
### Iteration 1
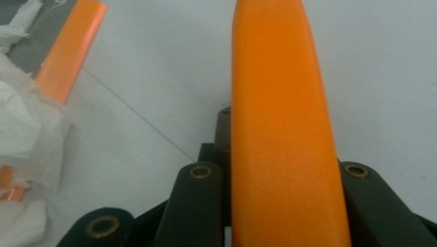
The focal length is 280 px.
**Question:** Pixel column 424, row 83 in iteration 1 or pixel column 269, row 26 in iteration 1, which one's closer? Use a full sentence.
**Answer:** Of pixel column 269, row 26 in iteration 1 and pixel column 424, row 83 in iteration 1, nearest the camera position is pixel column 269, row 26 in iteration 1.

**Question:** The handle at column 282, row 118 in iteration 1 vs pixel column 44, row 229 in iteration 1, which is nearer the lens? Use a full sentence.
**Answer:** Checking the handle at column 282, row 118 in iteration 1 against pixel column 44, row 229 in iteration 1, the one with less depth is the handle at column 282, row 118 in iteration 1.


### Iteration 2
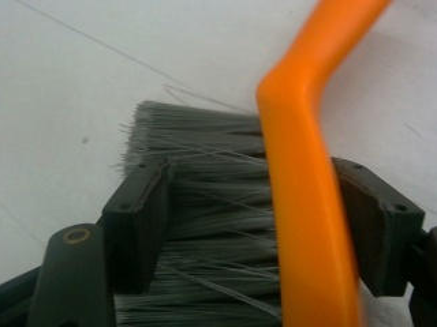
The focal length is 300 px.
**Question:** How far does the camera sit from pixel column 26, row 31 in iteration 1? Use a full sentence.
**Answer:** Seen from the camera, pixel column 26, row 31 in iteration 1 lies at a depth of 17.8 cm.

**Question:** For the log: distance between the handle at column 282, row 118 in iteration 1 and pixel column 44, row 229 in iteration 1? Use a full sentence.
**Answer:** Going straight from the handle at column 282, row 118 in iteration 1 to pixel column 44, row 229 in iteration 1 covers 11.8 cm.

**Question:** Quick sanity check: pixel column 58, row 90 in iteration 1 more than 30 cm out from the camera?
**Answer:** no

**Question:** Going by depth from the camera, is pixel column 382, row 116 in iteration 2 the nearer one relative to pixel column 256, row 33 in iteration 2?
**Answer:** yes

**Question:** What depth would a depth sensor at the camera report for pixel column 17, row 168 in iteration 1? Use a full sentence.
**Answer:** Along the camera's viewing axis, pixel column 17, row 168 in iteration 1 is 13.9 cm out.

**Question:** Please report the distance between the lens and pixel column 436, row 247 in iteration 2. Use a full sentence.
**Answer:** The range from the camera to pixel column 436, row 247 in iteration 2 is 6.0 cm.

